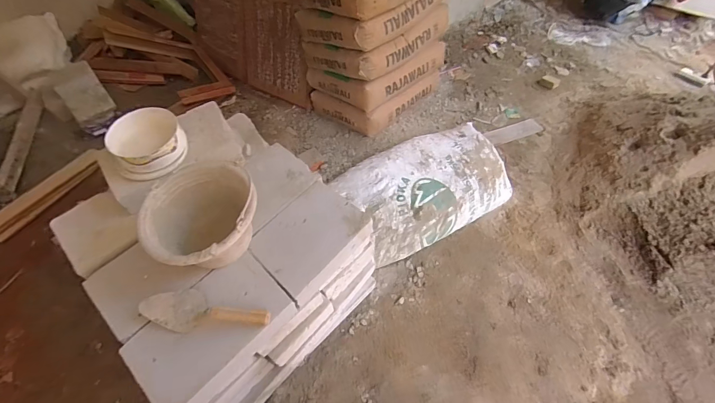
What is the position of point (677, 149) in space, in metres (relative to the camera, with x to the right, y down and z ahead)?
(1.196, -0.195, 1.314)

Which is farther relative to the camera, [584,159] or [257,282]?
[584,159]

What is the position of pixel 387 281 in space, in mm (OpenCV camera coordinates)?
(117, 306, 1351)

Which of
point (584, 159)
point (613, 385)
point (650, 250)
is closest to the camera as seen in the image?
point (613, 385)

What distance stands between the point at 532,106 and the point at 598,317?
50.46 inches

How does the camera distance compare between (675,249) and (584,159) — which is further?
(584,159)

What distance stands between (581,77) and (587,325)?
1.649 metres

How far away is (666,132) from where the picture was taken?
54.34 inches

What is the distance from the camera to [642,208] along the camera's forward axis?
1323 mm

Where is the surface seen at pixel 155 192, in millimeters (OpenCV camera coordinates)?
(-463, -20, 806)

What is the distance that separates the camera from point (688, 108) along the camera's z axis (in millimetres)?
1468

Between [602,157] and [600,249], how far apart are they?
16.93 inches

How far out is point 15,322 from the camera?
51.74 inches

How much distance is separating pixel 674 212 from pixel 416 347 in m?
1.067

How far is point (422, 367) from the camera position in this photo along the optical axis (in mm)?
1149

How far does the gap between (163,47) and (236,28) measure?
2.005 ft

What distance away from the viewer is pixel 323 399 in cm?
112.8

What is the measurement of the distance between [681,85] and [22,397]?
350.1 centimetres

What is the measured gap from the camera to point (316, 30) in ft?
4.655

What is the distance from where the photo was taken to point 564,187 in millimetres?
1539

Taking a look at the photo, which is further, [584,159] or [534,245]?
[584,159]

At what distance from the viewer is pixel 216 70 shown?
87.75 inches

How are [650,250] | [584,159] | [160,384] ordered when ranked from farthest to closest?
[584,159] > [650,250] > [160,384]
